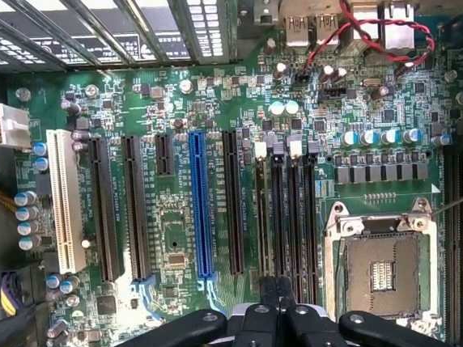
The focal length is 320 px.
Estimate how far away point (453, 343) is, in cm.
21.7
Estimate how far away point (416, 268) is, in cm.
21.4
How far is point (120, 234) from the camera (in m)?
0.205
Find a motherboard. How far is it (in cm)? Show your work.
Location: (186, 184)
Endpoints: (18, 208), (445, 180)
Size in the image = √((445 - 18)² + (208 - 180)²) = 428 px
Real size ≈ 27.4 cm
Distance from the camera = focal length × real size / size in the image = 320 × 27.4 / 428 = 20.5 cm
